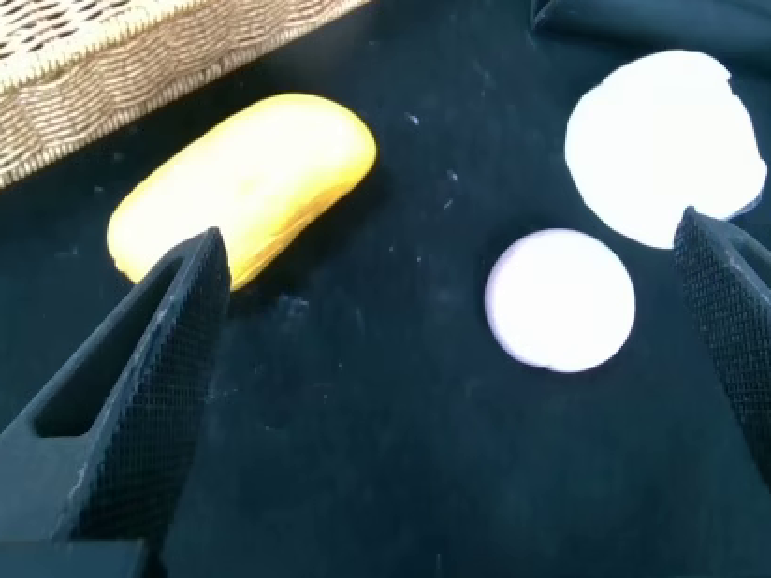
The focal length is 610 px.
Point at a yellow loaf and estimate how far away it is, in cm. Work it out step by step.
Location: (261, 174)
Edge pixels: (193, 143), (286, 245)
Span in the image = √((286 − 193)² + (245 − 143)²) = 138 px
Real span ≈ 5.6 cm
Distance = focal length × real span / span in the image = 610 × 5.6 / 138 = 24.8 cm
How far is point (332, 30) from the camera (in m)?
0.322
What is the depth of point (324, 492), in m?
0.260
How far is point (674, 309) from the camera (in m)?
0.326
